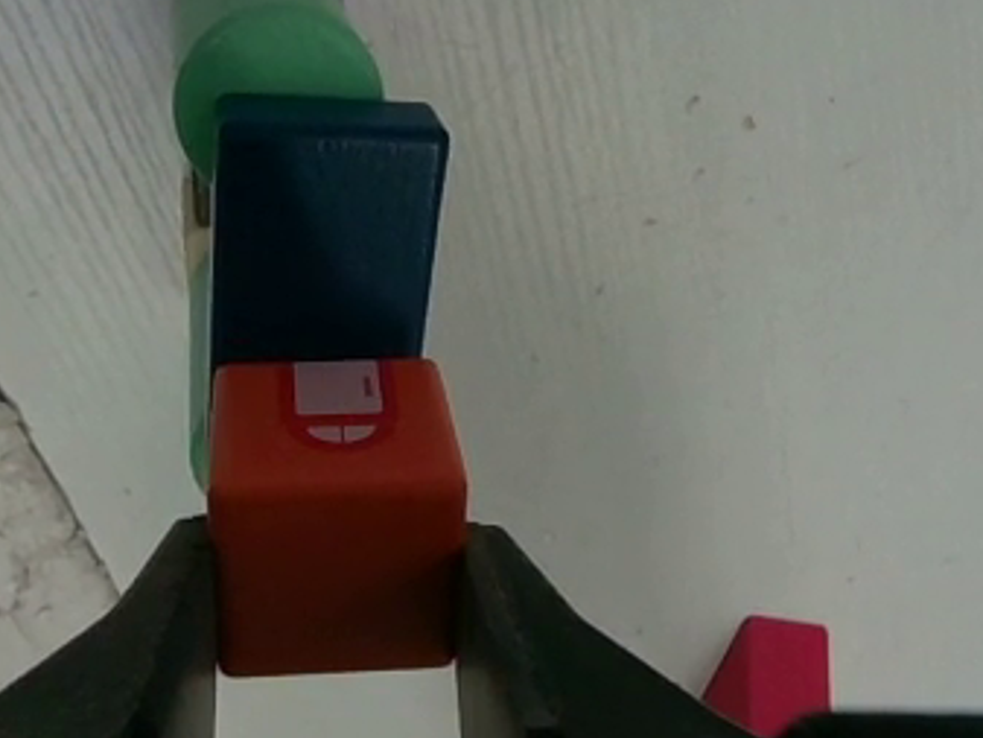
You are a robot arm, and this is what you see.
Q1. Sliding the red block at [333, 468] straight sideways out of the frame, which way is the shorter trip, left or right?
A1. left

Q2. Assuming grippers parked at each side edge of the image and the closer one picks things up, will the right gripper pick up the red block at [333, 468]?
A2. no

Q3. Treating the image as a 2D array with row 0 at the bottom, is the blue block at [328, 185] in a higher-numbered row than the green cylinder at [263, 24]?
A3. no

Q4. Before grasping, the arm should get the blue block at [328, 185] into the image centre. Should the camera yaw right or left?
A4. left

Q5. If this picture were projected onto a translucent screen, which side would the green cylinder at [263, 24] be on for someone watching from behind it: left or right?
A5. right

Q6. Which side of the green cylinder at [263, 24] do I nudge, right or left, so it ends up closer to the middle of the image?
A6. left

